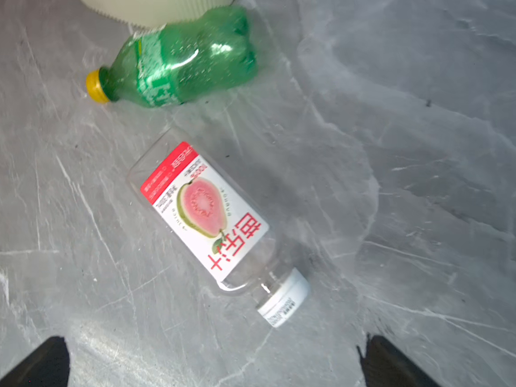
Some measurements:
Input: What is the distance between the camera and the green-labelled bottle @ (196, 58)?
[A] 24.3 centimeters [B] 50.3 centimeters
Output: [A] 24.3 centimeters
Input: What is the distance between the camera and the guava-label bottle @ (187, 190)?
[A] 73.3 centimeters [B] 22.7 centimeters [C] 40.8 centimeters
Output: [B] 22.7 centimeters
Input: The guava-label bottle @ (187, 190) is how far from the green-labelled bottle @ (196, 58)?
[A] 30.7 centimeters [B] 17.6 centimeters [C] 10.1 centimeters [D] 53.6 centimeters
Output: [C] 10.1 centimeters
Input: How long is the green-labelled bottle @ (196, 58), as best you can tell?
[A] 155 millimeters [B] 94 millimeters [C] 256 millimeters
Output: [A] 155 millimeters
